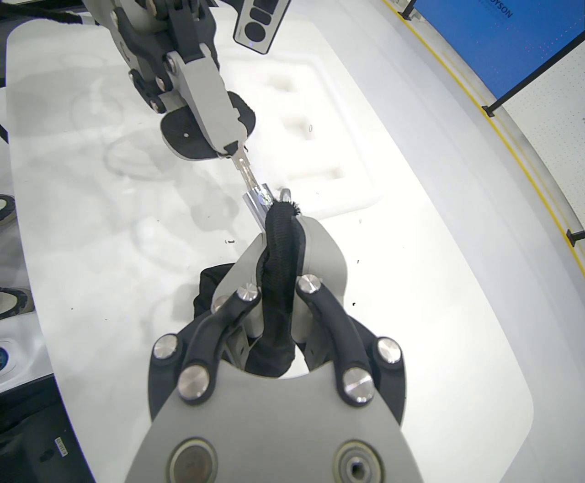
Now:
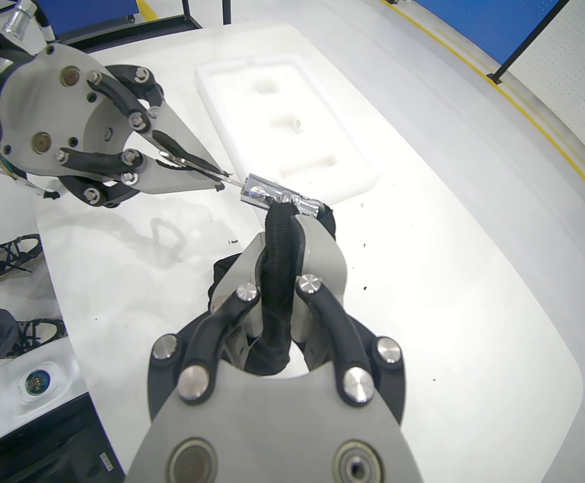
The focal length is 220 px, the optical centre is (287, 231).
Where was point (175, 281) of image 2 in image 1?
[164, 277]
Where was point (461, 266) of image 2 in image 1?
[442, 292]
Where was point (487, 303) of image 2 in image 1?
[460, 329]
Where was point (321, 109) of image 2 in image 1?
[334, 118]
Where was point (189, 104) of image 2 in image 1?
hidden
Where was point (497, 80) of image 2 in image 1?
[490, 113]
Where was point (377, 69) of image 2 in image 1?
[382, 81]
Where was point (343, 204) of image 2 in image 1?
[342, 218]
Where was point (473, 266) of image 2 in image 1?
[452, 293]
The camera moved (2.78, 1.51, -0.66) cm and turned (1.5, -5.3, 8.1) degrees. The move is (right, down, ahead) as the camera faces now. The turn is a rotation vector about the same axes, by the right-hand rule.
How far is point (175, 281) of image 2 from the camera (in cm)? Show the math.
Same point in image 1: (164, 277)
Lens distortion: small
With the camera's turn undone = (164, 277) rotated by (-1.5, 5.3, -8.1) degrees = (196, 296)
Shift in x = 196 - 175 = 21 px
Pixels from centre = 196 - 287 = -91 px
Depth = (focal length × move right - pixels from centre × move ahead) / shift = (220 × 2.78 - (-91) × (-0.66)) / 21 = (611.6 - 60.06) / 21 = 551.54 / 21 = 26.3 cm
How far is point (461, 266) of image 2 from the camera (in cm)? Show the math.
Same point in image 1: (442, 292)
Lens distortion: too large to triangulate
Estimated depth ≈ 33.7 cm
